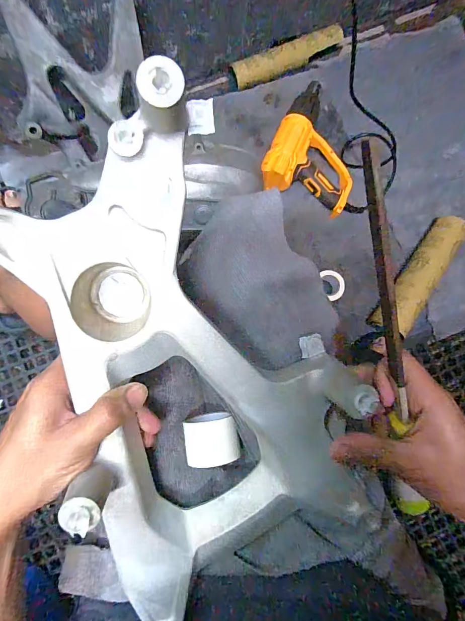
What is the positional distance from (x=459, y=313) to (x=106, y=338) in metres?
0.753

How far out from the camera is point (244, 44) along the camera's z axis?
2.462 feet

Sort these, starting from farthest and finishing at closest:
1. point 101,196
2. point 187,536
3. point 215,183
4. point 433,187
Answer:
1. point 433,187
2. point 215,183
3. point 187,536
4. point 101,196

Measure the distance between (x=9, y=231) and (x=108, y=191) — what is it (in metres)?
0.067

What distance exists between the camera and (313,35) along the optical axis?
0.796 meters

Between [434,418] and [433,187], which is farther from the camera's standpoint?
[433,187]

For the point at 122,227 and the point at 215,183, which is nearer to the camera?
the point at 122,227

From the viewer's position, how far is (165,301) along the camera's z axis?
9.20 inches

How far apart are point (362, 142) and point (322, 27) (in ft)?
1.041

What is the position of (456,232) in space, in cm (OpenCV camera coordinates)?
(45.0, -15.6, 68.4)

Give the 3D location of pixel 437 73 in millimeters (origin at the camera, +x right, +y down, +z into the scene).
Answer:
(507, -584, 840)

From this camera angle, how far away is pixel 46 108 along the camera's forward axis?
539 millimetres

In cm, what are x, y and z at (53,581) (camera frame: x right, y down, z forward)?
(-15.4, 23.3, 29.2)

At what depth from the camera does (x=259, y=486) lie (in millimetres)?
280

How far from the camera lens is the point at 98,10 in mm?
566

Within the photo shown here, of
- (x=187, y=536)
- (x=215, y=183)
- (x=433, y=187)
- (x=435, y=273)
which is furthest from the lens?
(x=433, y=187)

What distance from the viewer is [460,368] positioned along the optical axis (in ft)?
2.382

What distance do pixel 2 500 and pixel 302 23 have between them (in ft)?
3.279

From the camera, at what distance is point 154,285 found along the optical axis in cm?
23.1

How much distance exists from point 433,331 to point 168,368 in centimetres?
64.0

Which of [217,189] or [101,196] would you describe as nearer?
[101,196]

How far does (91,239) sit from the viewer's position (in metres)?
0.224

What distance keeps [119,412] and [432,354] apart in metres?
0.707
